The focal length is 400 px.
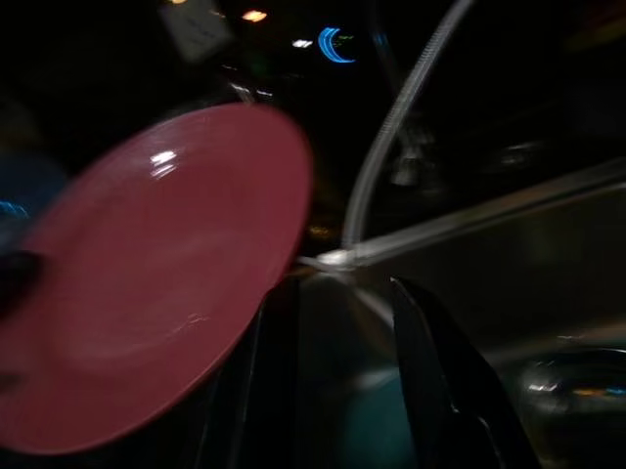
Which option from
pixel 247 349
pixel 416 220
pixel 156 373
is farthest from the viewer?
pixel 416 220

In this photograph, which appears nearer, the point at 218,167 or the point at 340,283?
the point at 218,167

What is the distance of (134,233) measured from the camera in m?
0.249

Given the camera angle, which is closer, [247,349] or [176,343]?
[247,349]

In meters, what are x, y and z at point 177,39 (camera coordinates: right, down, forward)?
(-0.194, -0.268, 0.562)

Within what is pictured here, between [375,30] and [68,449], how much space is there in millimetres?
455

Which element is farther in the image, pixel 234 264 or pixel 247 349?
pixel 234 264

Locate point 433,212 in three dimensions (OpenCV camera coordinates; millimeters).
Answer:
(150, -18, 488)

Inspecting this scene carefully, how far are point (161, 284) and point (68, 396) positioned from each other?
0.064 m

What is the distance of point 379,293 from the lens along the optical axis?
0.490 metres

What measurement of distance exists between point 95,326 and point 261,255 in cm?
10.6

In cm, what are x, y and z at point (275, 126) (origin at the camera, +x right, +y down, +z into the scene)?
(-2.1, -5.7, 22.2)

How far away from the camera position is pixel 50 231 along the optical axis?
0.853 feet

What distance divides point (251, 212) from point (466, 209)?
0.338m

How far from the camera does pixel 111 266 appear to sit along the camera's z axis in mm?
243

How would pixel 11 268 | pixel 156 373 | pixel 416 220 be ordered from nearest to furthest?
pixel 156 373, pixel 11 268, pixel 416 220

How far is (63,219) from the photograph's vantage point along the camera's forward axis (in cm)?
26.3

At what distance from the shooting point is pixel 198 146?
0.246 metres

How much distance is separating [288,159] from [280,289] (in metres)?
0.122

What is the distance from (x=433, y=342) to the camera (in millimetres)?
76

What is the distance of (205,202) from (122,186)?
0.068 metres

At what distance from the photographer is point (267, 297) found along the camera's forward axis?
91 millimetres

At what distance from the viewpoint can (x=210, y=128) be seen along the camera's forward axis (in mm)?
247
